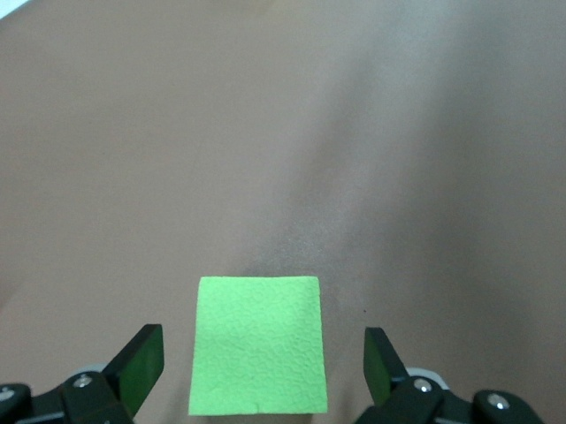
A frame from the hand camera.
(1) how much sideways and how much vertical for the gripper to target the green block at pixel (x=259, y=344)
Solution: Left 0.002 meters, up 0.004 meters.
(2) What's the depth to the green block at pixel (x=259, y=344)?
Solution: 0.155 meters.
